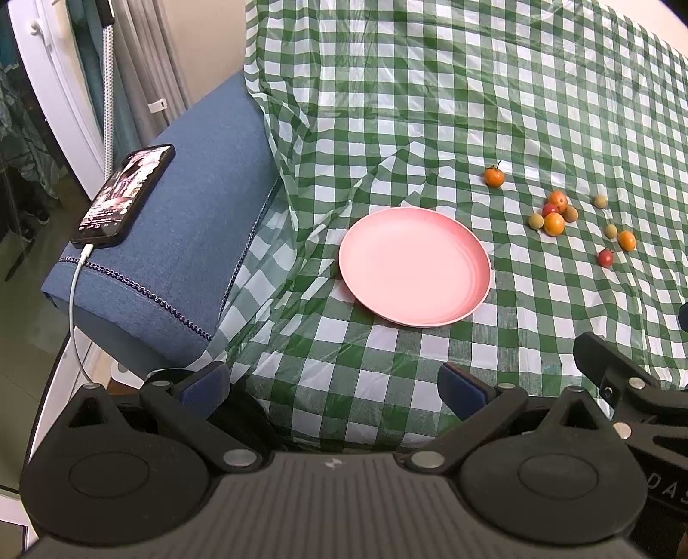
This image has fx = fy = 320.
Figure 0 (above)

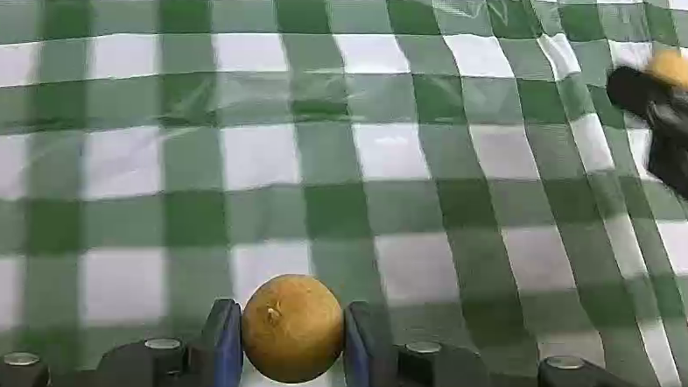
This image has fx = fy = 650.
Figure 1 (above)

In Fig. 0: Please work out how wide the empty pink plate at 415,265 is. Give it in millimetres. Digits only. 198
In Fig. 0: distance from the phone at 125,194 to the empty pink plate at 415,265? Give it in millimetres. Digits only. 363
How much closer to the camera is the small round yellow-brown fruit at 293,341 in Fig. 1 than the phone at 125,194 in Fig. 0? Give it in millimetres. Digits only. 152
